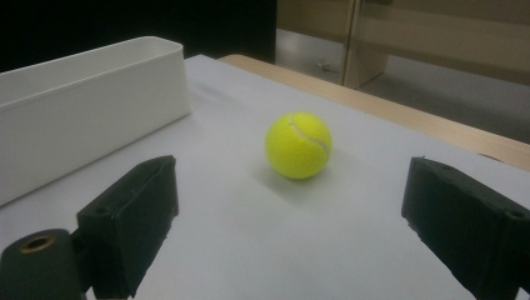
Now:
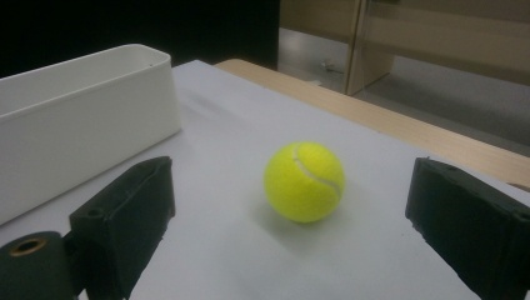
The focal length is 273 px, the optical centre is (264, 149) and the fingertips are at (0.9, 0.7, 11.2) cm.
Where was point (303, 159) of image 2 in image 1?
[297, 123]
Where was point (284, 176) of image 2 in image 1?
[281, 137]
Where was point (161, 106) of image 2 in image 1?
[174, 90]
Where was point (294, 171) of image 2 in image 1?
[289, 133]
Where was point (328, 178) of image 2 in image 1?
[317, 138]
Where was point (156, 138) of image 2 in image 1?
[166, 119]
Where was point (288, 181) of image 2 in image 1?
[284, 141]
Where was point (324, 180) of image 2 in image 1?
[314, 140]
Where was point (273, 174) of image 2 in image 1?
[272, 136]
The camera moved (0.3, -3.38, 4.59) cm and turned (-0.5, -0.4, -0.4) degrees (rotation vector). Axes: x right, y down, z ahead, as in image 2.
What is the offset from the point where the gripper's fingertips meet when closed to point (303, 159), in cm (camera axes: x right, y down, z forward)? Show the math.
Same point in image 1: (297, 123)
Lens distortion: small
With the camera's turn undone = (297, 123) rotated by (0.5, 0.4, 0.4) degrees = (299, 121)
Shift in y = 121 - 159 = -38 px
Pixels from centre = 121 - 149 = -28 px
Depth = (focal length · move down - pixels from centre · move ahead) / shift = (273 · (-3.38) - (-28) · 4.59) / (-38) = (-922.74 - (-128.52)) / (-38) = -794.22 / (-38) = 20.9 cm
Right of the camera = (x - centre x) · depth / focal length = (303 - 264) · 20.9 / 273 = 3.0 cm
Down from the camera = (y - centre y) · depth / focal length = (159 - 149) · 20.9 / 273 = 0.8 cm
Offset = (right, down, depth) - fingertips = (3.0, 0.8, 20.9) - (0.9, 0.7, 11.2) = (2.1, 0.1, 9.7) cm
Would closing now pinch that exact spot? no
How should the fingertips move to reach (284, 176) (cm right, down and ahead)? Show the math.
Same point in image 1: (281, 137)
Lens distortion: small
With the camera's turn undone = (281, 137) rotated by (0.5, 0.4, 0.4) degrees = (283, 135)
Shift in y = 135 - 176 = -41 px
Pixels from centre = 135 - 149 = -14 px
Depth = (focal length · move down - pixels from centre · move ahead) / shift = (273 · (-3.38) - (-14) · 4.59) / (-41) = (-922.74 - (-64.26)) / (-41) = -858.48 / (-41) = 20.9 cm
Right of the camera = (x - centre x) · depth / focal length = (284 - 264) · 20.9 / 273 = 1.5 cm
Down from the camera = (y - centre y) · depth / focal length = (176 - 149) · 20.9 / 273 = 2.1 cm
Offset = (right, down, depth) - fingertips = (1.5, 2.1, 20.9) - (0.9, 0.7, 11.2) = (0.6, 1.4, 9.7) cm
Would closing now pinch that exact spot? no
